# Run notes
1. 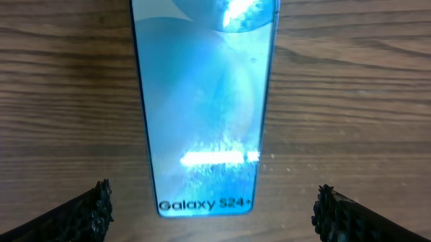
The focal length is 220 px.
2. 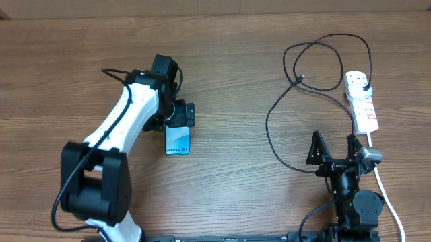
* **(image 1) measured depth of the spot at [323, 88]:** 14 centimetres
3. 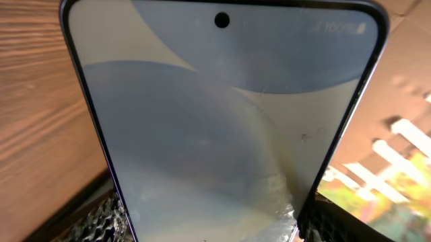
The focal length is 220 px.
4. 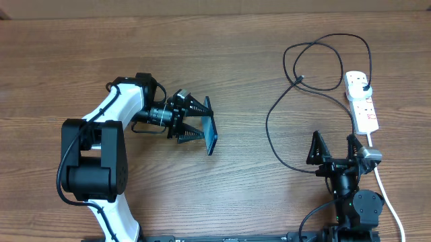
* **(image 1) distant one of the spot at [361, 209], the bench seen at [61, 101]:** The bench seen at [61, 101]
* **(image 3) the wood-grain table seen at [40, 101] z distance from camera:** 16 centimetres
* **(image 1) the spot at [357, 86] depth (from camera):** 15 centimetres
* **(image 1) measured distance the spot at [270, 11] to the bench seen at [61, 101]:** 13 centimetres
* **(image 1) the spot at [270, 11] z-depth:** 11 centimetres
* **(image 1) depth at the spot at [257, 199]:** 18 centimetres
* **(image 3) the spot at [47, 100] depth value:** 17 centimetres
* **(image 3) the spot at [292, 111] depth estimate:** 7 centimetres
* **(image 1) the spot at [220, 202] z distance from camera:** 16 centimetres
